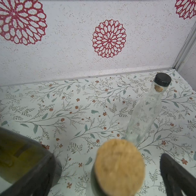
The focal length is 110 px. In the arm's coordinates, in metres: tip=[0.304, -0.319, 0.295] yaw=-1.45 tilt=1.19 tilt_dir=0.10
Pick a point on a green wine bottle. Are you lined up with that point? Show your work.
Green wine bottle: at (2, 144)
Going straight down, the gripper lands at: (102, 187)
Offset right in the picture ≈ -0.149 m
Offset up in the picture ≈ 0.030 m
Picture right, in the arm's axes = (cos(yaw), sin(yaw)) = (cos(-1.45), sin(-1.45)) = (0.121, -0.993)
Picture up, in the arm's axes = (-sin(yaw), cos(yaw)) = (0.993, 0.121)
Move = offset right · picture right + offset up · picture up = -0.149 · (0.121, -0.993) + 0.030 · (0.993, 0.121) = (0.012, 0.152) m
Target = tip + move = (0.304, -0.319) + (0.012, 0.152) = (0.316, -0.167) m
Length of the move = √(0.012² + 0.152²) = 0.152 m
Lined up (within 0.02 m)? 0.152 ≥ 0.02, so no
